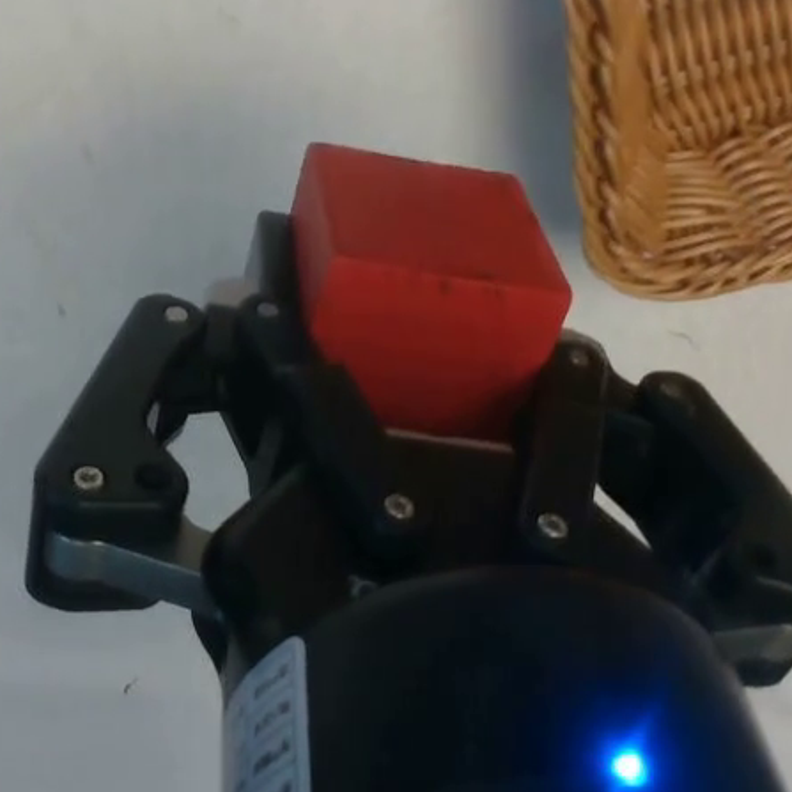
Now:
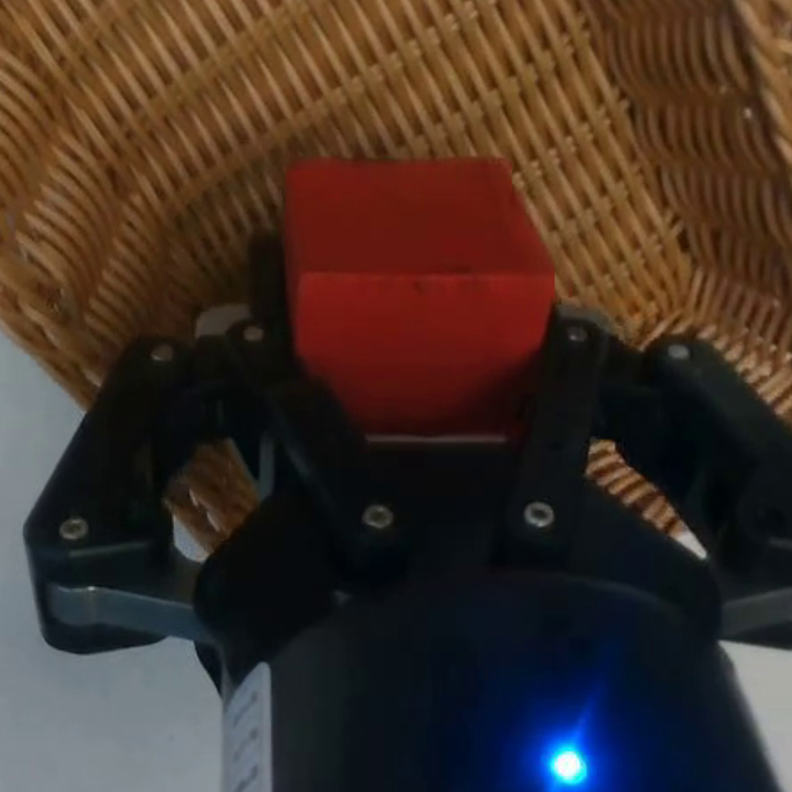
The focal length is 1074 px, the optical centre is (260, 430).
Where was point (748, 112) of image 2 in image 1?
out of view
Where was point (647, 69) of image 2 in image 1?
out of view
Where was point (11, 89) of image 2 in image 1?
out of view
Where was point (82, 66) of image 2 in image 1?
out of view
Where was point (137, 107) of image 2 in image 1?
out of view
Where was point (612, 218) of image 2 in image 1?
out of view
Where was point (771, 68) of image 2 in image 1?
out of view
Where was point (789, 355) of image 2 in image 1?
out of view
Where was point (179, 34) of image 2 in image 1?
out of view
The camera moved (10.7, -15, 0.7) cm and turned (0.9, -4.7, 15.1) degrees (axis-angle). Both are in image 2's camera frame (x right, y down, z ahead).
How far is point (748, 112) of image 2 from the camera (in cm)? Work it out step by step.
In image 1: out of view, so can't triangulate
Estimated depth ≈ 26.1 cm
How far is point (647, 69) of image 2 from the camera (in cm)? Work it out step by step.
In image 1: out of view, so can't triangulate
Estimated depth ≈ 28.1 cm
